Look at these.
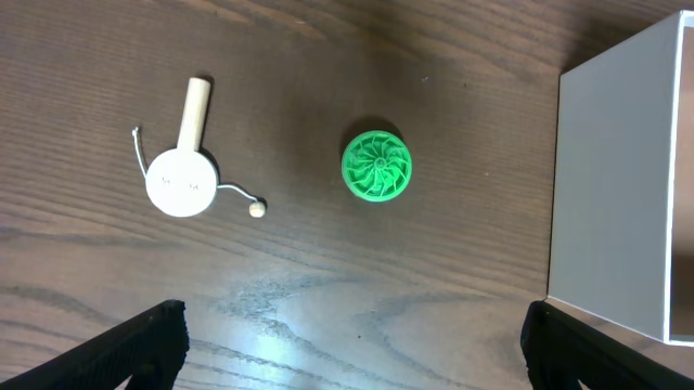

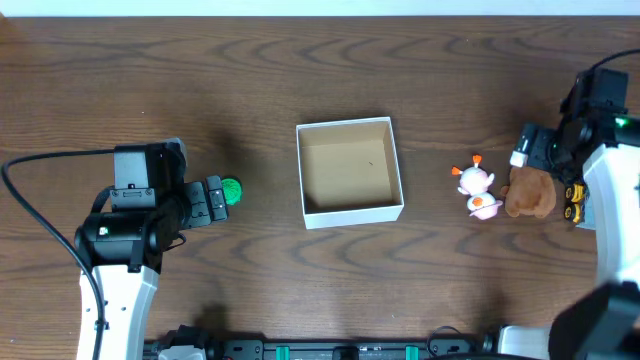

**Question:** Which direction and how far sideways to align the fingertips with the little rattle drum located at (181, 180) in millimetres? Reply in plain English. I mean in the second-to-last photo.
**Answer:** Should be 123 millimetres to the left.

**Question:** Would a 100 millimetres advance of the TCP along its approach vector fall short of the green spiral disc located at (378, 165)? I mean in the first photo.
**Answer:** yes

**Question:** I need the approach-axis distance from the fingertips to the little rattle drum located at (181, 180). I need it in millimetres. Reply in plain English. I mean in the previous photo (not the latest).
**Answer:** Something like 166 millimetres.

